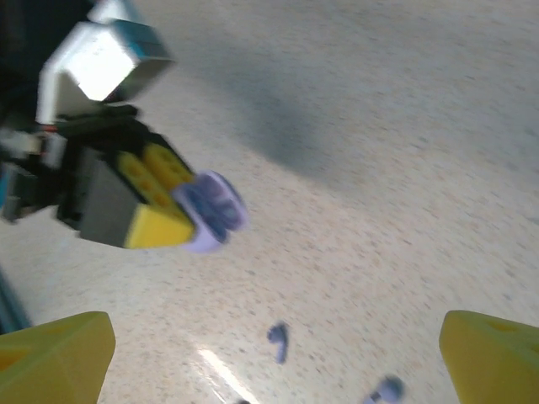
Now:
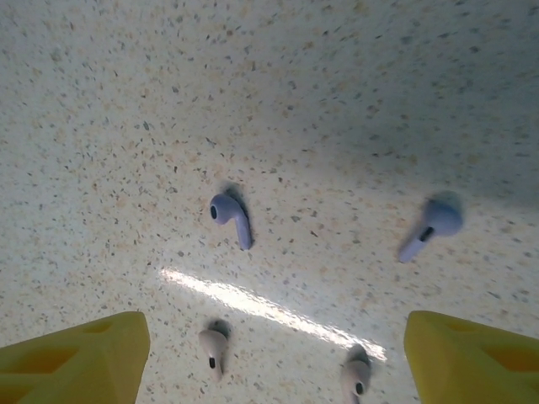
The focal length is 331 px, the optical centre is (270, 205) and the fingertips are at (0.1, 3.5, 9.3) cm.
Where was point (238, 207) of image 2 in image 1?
[282, 337]
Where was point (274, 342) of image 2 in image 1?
out of view
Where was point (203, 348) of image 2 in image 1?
out of view
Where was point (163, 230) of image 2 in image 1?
[238, 332]
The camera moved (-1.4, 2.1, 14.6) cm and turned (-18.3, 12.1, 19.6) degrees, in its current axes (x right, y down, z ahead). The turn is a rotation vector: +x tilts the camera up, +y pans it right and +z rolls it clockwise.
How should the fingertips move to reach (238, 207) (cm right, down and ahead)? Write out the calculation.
In image 1: (282, 337)
Lens distortion: small
With the camera's turn undone = (282, 337) rotated by (18.3, -12.1, -19.6) degrees = (238, 228)
Parallax in y = 228 - 207 = 21 px
Pixels from centre = 228 - 205 = 23 px
Depth = (focal length · move down - pixels from centre · move ahead) / parallax = (331 · 2.1 - 23 · 14.6) / 21 = (695.1 - 335.8) / 21 = 359.3 / 21 = 17.1 cm
Right of the camera = (x - centre x) · depth / focal length = (238 - 270) · 17.1 / 331 = -1.7 cm
Down from the camera = (y - centre y) · depth / focal length = (207 - 205) · 17.1 / 331 = 0.1 cm
Offset = (right, down, depth) - fingertips = (-1.7, 0.1, 17.1) - (0.1, 3.5, 9.3) = (-1.8, -3.4, 7.8) cm
Is that point where the fingertips would close? no
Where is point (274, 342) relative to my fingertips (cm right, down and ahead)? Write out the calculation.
In image 1: out of view, so can't triangulate
Depth by eye ≈ 18.1 cm
Right of the camera = (x - centre x) · depth / focal length = (274 - 270) · 18.1 / 331 = 0.2 cm
Down from the camera = (y - centre y) · depth / focal length = (342 - 205) · 18.1 / 331 = 7.5 cm
Offset = (right, down, depth) - fingertips = (0.2, 7.5, 18.1) - (0.1, 3.5, 9.3) = (0.1, 4.0, 8.8) cm
Is that point where the fingertips would close? no
